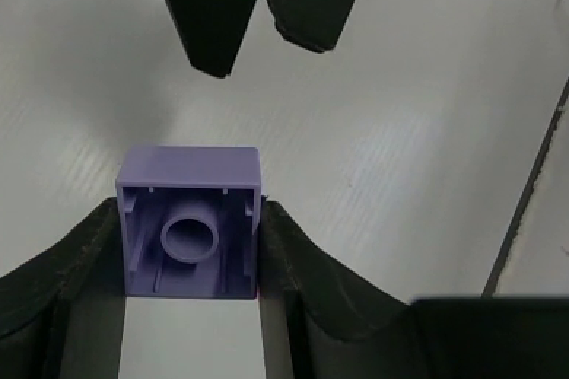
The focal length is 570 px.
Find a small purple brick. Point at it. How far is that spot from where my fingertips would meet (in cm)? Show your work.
Where the fingertips would meet: pixel (192, 213), depth ≈ 14.9 cm
Small purple brick: pixel (188, 198), depth ≈ 12.8 cm
Ahead = object depth − fingertip depth = 12.8 − 14.9 = -2.1 cm
Right of the fingertips ≈ 0.0 cm
Down from the fingertips ≈ -0.6 cm
Straight-line distance = √(ahead² + right² + down²) = √((-2.1)² + 0.0² + (-0.6)²) = 2.2 cm
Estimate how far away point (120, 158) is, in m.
0.366
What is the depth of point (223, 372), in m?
0.360
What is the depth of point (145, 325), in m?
0.353
